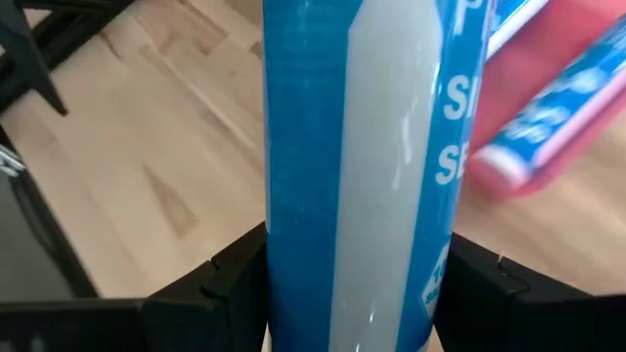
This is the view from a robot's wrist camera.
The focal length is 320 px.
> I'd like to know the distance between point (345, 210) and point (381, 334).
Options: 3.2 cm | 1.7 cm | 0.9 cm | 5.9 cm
3.2 cm
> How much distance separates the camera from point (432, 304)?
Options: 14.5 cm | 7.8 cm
7.8 cm
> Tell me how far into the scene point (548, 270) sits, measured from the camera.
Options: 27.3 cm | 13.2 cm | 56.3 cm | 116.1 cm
27.3 cm
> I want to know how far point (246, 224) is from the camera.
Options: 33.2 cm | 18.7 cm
33.2 cm
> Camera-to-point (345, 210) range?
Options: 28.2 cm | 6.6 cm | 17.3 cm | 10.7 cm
6.6 cm
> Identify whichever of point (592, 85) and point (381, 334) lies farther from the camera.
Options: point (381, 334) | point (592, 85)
point (592, 85)
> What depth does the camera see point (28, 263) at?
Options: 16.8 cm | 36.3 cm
36.3 cm
